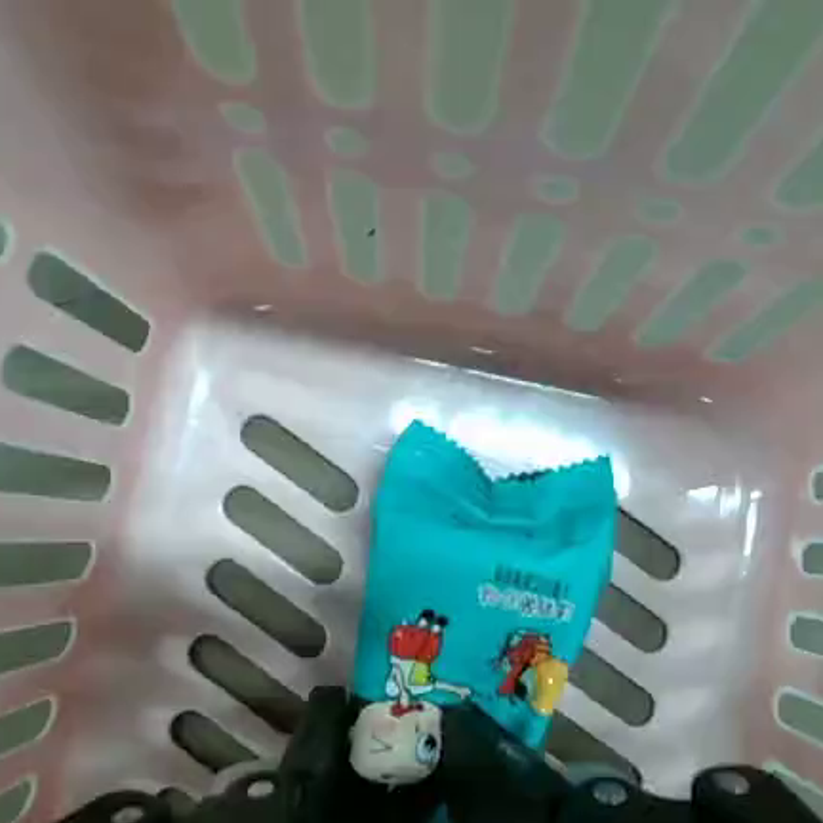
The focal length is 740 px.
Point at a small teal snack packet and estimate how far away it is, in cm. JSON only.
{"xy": [490, 570], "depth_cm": 15.7}
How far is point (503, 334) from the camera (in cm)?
17.4
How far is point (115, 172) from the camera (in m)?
0.124
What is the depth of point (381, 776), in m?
0.126
